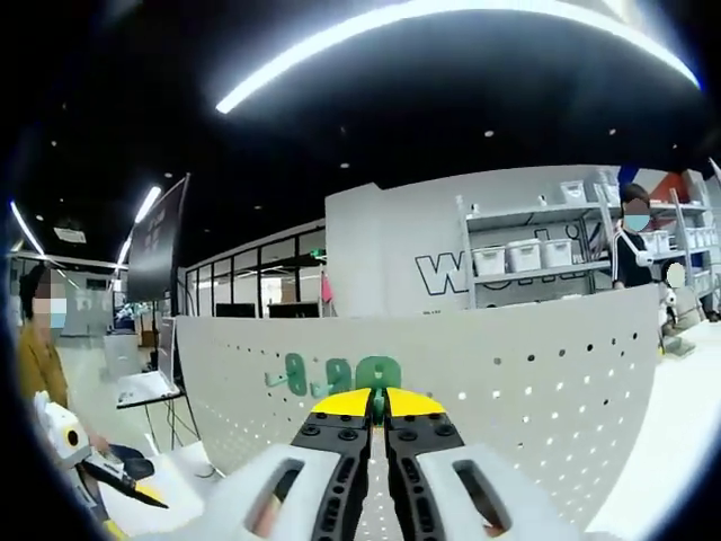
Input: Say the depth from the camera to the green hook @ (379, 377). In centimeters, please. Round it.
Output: 12 cm
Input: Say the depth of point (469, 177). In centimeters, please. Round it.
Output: 255 cm
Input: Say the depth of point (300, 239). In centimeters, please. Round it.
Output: 399 cm
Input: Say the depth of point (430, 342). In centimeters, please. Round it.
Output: 17 cm
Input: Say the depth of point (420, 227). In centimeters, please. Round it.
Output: 272 cm
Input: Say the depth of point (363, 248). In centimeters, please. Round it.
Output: 280 cm
